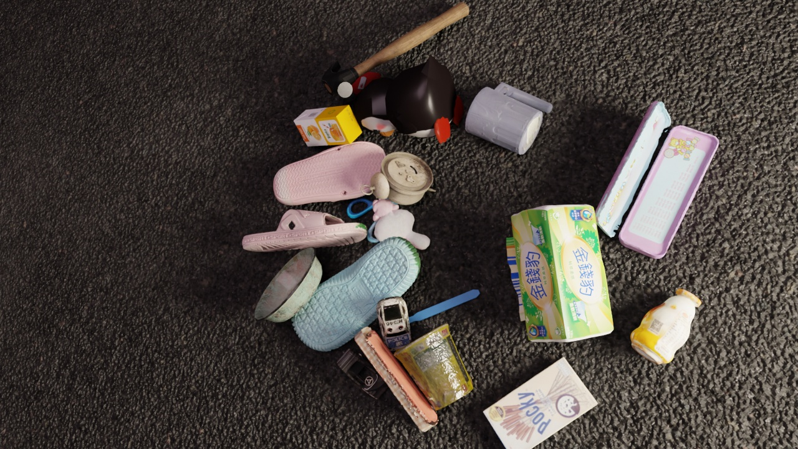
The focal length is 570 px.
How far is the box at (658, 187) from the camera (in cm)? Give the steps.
Edges: (684, 125), (623, 245)
Physical size ~ 20.5 cm
Size in pixels = sqrt((684 - 623)**2 + (245 - 125)**2) = 135 px
Distance = focal length * physical size / size in pixels = 570 * 20.5 / 135 = 86.6 cm
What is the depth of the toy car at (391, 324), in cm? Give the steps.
Edges: (390, 297), (398, 350)
Physical size ~ 8.5 cm
Size in pixels = sqrt((398 - 390)**2 + (350 - 297)**2) = 54 px
Distance = focal length * physical size / size in pixels = 570 * 8.5 / 54 = 89.7 cm
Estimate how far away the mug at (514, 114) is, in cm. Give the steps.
Edges: (472, 101), (539, 131)
Physical size ~ 12.5 cm
Size in pixels = sqrt((539 - 472)**2 + (131 - 101)**2) = 73 px
Distance = focal length * physical size / size in pixels = 570 * 12.5 / 73 = 97.6 cm
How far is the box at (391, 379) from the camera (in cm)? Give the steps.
Edges: (361, 330), (432, 427)
Physical size ~ 18.8 cm
Size in pixels = sqrt((432 - 361)**2 + (427 - 330)**2) = 120 px
Distance = focal length * physical size / size in pixels = 570 * 18.8 / 120 = 89.3 cm
